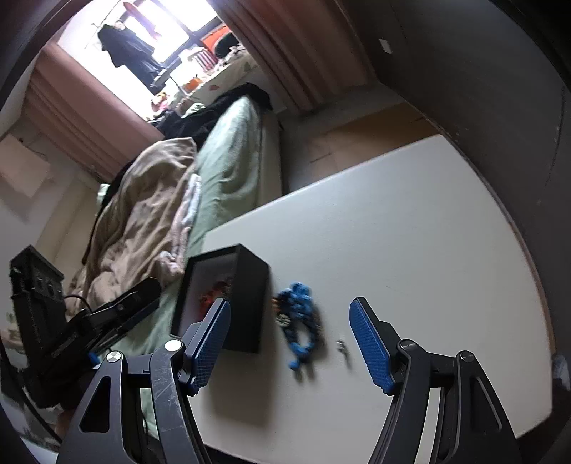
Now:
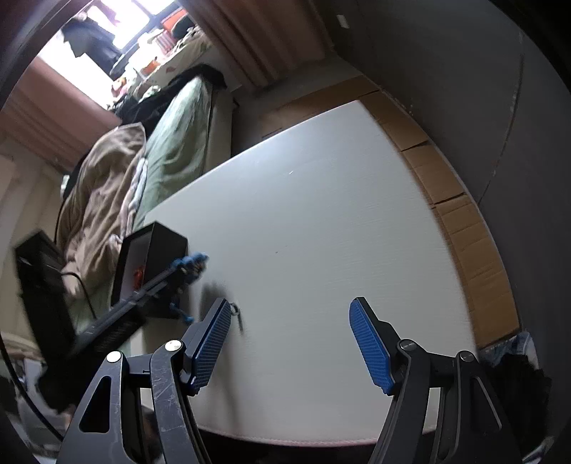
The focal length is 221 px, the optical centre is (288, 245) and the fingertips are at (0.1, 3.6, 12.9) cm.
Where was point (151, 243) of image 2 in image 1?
[237, 267]
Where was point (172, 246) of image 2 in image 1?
[256, 272]
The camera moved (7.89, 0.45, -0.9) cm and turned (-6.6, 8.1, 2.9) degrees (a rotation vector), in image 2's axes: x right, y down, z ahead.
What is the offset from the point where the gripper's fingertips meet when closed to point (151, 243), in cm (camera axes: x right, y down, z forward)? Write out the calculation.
In image 1: (237, 267)
Lens distortion: too large to triangulate
Estimated depth ≈ 22.8 cm
Right of the camera ≈ -16.5 cm
Down from the camera ≈ -0.3 cm
From the fingertips = (right, down, depth) − fingertips = (-16.5, -0.3, 22.8) − (0.1, 3.6, 12.9) = (-16.6, -3.9, 9.9) cm
Between the fingers? no
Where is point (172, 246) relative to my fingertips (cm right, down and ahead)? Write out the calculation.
In image 1: (256, 272)
Lens distortion: too large to triangulate
Estimated depth ≈ 26.0 cm
Right of the camera ≈ -15.2 cm
Down from the camera ≈ 0.2 cm
From the fingertips = (right, down, depth) − fingertips = (-15.2, 0.2, 26.0) − (0.1, 3.6, 12.9) = (-15.3, -3.4, 13.1) cm
Between the fingers? no
